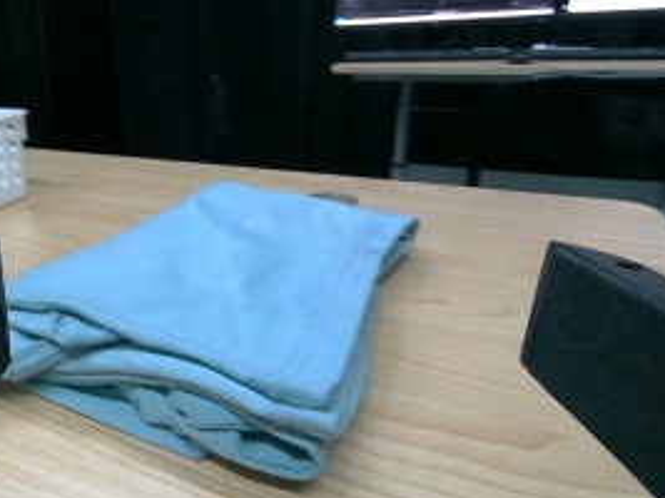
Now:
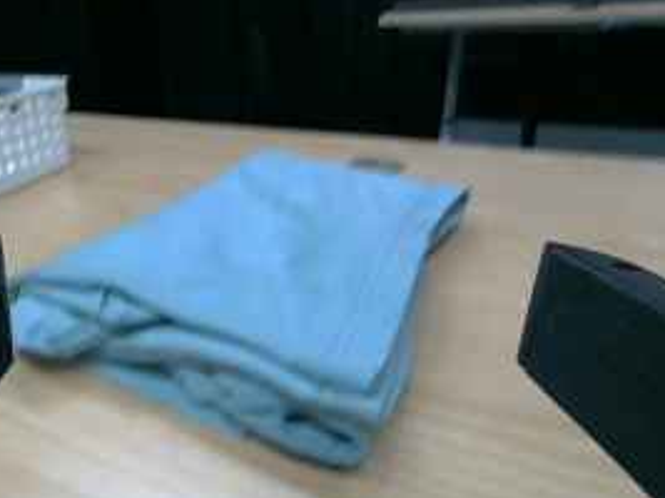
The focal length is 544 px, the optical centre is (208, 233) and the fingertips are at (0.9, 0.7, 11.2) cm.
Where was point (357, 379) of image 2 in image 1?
[313, 394]
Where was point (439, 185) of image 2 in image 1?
[391, 213]
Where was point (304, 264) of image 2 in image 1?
[261, 285]
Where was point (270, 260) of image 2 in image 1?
[227, 282]
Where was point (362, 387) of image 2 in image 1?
[318, 401]
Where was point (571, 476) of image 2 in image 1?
[523, 487]
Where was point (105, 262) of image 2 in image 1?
[62, 285]
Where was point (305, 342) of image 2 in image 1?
[262, 359]
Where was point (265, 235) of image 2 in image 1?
[222, 260]
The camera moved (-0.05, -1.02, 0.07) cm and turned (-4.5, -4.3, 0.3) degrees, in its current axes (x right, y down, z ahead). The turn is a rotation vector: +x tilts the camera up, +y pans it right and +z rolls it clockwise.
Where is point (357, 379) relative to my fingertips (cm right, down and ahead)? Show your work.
Match in image 1: (313, 394)
Lens distortion: small
Without the rotation = (313, 394) rotated by (4.5, 4.3, -0.3) degrees = (354, 350)
Parallax in y = 350 - 379 = -29 px
Pixels from centre = 350 - 233 = 117 px
Depth = (focal length · move down - pixels from centre · move ahead) / parallax = (544 · (-1.02) - 117 · 0.07) / (-29) = (-554.88 - 8.19) / (-29) = -563.07 / (-29) = 19.4 cm
Right of the camera = (x - centre x) · depth / focal length = (357 - 208) · 19.4 / 544 = 5.3 cm
Down from the camera = (y - centre y) · depth / focal length = (379 - 233) · 19.4 / 544 = 5.2 cm
Offset = (right, down, depth) - fingertips = (5.3, 5.2, 19.4) - (0.9, 0.7, 11.2) = (4.4, 4.5, 8.2) cm
Between the fingers? no
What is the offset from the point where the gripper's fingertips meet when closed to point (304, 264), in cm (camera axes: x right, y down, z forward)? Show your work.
Match in image 1: (261, 285)
Lens distortion: small
Without the rotation = (261, 285) rotated by (4.5, 4.3, -0.3) degrees = (302, 242)
Parallax in y = 242 - 264 = -22 px
Pixels from centre = 242 - 233 = 9 px
Depth = (focal length · move down - pixels from centre · move ahead) / parallax = (544 · (-1.02) - 9 · 0.07) / (-22) = (-554.88 - 0.63) / (-22) = -555.51 / (-22) = 25.3 cm
Right of the camera = (x - centre x) · depth / focal length = (304 - 208) · 25.3 / 544 = 4.5 cm
Down from the camera = (y - centre y) · depth / focal length = (264 - 233) · 25.3 / 544 = 1.4 cm
Offset = (right, down, depth) - fingertips = (4.5, 1.4, 25.3) - (0.9, 0.7, 11.2) = (3.6, 0.7, 14.1) cm
Between the fingers? no
